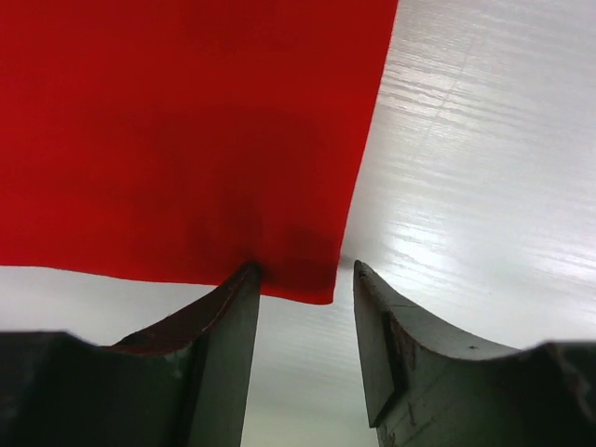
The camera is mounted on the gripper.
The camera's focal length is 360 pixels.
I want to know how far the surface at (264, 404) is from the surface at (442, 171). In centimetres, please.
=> approx 15.2 cm
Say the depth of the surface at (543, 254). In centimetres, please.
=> Approximately 15.0 cm.
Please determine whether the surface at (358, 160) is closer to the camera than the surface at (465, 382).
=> nope
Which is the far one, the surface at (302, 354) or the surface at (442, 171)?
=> The surface at (302, 354) is further away.
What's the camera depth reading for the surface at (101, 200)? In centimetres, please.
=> Looks like 14.0 cm.
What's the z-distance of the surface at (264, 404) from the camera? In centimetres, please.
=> That's 19.7 cm.
